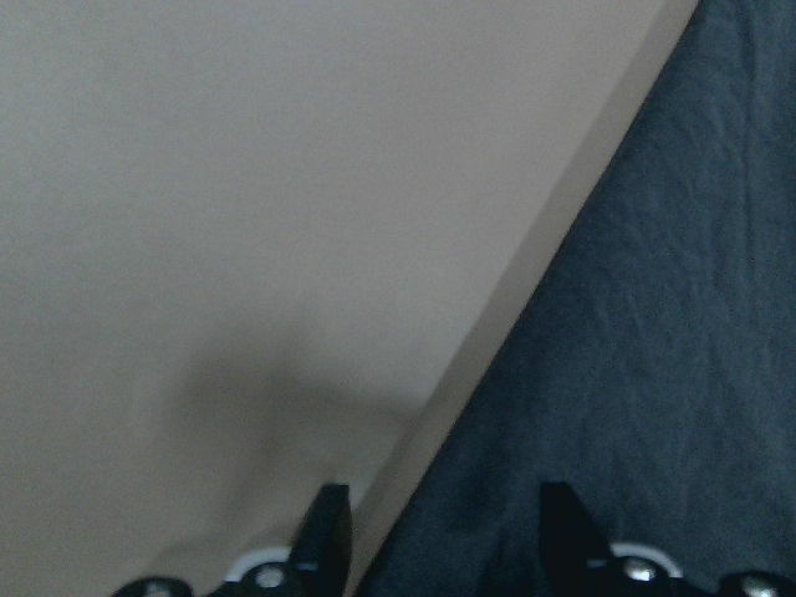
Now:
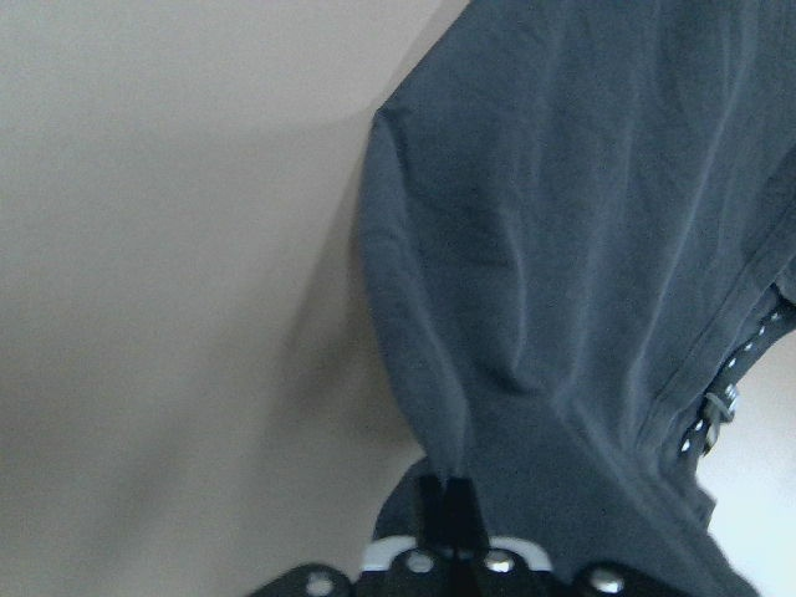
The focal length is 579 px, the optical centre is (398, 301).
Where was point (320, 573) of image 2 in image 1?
on the gripper
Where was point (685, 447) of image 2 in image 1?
out of view
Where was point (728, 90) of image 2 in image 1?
out of view
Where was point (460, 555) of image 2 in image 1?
on the gripper
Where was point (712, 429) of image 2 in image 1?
out of view
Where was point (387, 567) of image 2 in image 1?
on the gripper
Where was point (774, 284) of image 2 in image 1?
out of view
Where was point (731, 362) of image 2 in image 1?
out of view
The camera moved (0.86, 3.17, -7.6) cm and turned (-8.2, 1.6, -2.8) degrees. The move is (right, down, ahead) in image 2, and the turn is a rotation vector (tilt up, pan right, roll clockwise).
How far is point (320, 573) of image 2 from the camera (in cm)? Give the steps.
Same point in image 1: it moves with the camera, so can't triangulate
Estimated depth ≈ 10.4 cm
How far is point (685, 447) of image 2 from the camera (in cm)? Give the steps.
Same point in image 1: out of view, so can't triangulate
Estimated depth ≈ 35.6 cm
